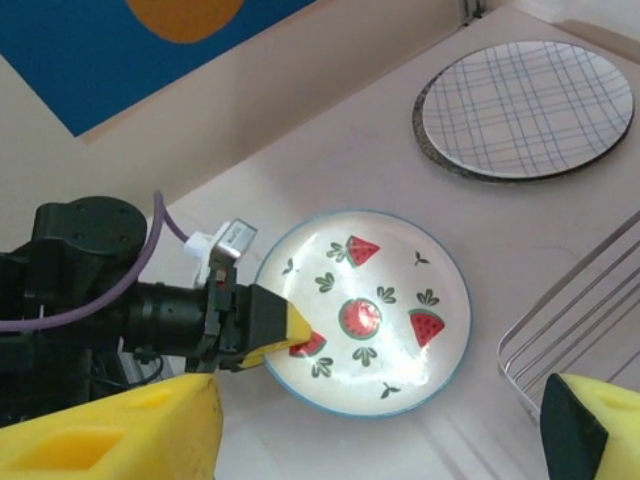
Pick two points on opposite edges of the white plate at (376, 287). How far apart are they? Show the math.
Physical size ≈ 19.9 cm
Edges: (354, 212), (377, 415)
Size in pixels = √((377 - 354)² + (415 - 212)²) = 204 px
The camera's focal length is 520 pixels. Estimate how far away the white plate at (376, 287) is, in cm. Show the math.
Distance from the camera = focal length × physical size / size in pixels = 520 × 19.9 / 204 = 50.7 cm
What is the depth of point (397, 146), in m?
0.694
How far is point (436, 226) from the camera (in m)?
0.595
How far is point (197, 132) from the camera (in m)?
0.751
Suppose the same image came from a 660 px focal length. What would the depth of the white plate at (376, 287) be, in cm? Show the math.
Distance from the camera = focal length × physical size / size in pixels = 660 × 19.9 / 204 = 64.4 cm
